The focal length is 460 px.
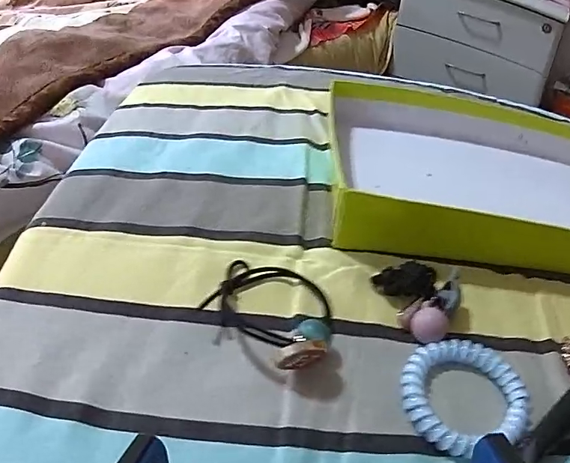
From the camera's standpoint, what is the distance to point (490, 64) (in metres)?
0.97

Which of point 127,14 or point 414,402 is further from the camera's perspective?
point 127,14

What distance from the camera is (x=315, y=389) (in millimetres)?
165

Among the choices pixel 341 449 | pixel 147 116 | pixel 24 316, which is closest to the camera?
pixel 341 449

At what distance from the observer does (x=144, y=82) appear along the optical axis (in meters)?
0.38

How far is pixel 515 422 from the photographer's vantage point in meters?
0.15

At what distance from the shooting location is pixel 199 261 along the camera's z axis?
21.4 cm

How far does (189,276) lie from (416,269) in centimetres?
10.1

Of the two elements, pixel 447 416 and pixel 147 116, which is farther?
pixel 147 116

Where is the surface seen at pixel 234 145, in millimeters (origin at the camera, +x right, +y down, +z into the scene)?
(-33, -56, 292)

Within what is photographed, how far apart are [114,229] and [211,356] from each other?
0.318ft

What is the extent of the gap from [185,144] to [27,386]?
0.18 metres

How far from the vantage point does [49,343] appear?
178mm

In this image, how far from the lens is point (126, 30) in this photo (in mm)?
671

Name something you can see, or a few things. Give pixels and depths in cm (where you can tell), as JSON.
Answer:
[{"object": "black hair tie", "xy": [273, 311]}, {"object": "pink bobble tie", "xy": [428, 313]}, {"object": "blue coil tie", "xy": [464, 397]}, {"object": "green box", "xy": [512, 228], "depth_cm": 20.4}, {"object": "striped cloth", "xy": [190, 191], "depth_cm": 25.5}]

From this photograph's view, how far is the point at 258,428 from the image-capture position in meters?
0.15

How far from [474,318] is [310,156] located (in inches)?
5.62

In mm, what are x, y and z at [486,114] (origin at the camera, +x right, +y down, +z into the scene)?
(149, -94, 319)
